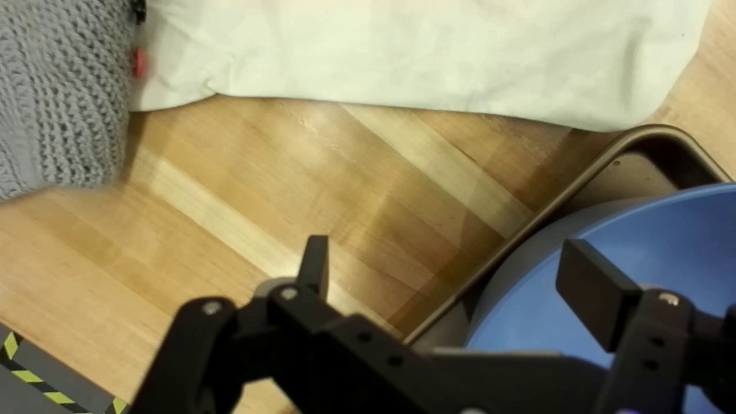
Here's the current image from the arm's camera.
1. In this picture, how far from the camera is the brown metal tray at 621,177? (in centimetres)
~28.4 cm
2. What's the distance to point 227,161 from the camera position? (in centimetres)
~30.1 cm
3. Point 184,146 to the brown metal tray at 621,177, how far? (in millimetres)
~302 mm
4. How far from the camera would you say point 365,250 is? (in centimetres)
~31.8 cm
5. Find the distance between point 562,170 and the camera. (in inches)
~11.5 in
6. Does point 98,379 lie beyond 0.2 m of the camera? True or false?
true
